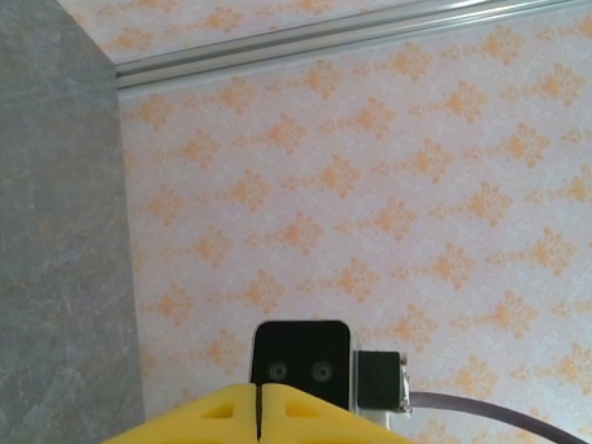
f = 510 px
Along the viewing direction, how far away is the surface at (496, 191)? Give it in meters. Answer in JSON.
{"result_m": 0.681}
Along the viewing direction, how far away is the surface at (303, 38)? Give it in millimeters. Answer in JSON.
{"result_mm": 714}
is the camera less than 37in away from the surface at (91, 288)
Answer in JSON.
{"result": true}
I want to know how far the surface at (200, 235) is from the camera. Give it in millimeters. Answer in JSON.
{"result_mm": 703}
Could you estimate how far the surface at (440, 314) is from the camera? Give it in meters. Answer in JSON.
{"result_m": 0.663}
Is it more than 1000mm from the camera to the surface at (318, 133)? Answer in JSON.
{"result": false}
